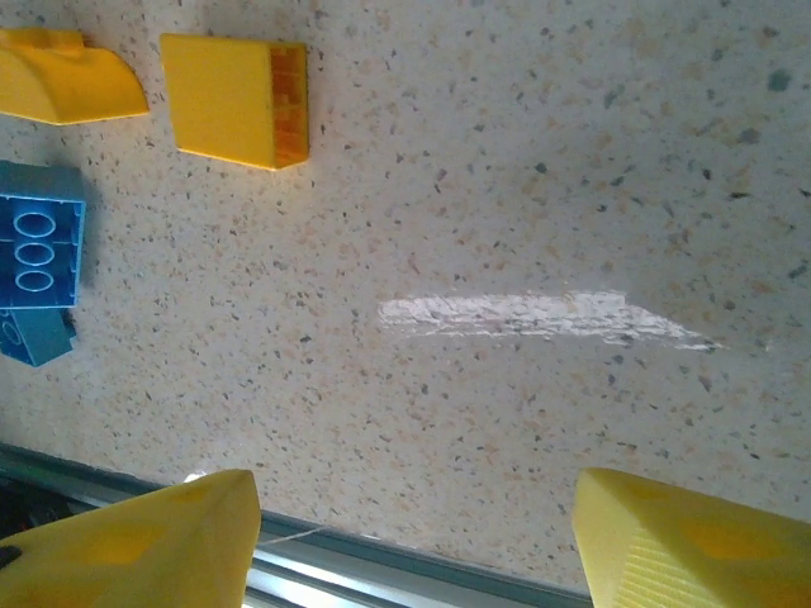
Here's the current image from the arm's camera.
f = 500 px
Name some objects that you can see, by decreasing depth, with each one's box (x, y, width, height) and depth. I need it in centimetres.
blue toy block: [0, 309, 76, 58]; 23.9 cm
blue toy block: [0, 161, 86, 148]; 18.8 cm
yellow toy block: [0, 28, 148, 97]; 14.3 cm
yellow toy block: [161, 34, 148, 136]; 13.1 cm

